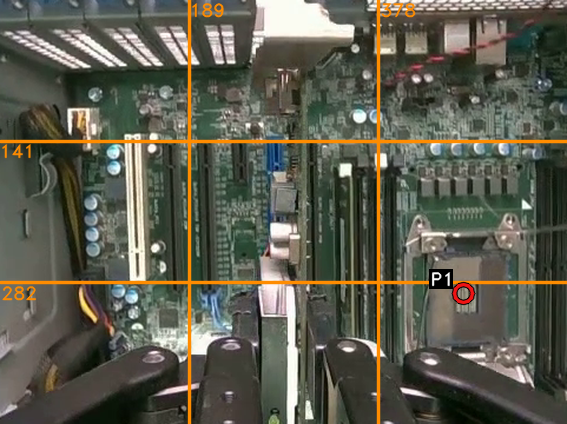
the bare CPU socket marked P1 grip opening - 4.8 centimeters.
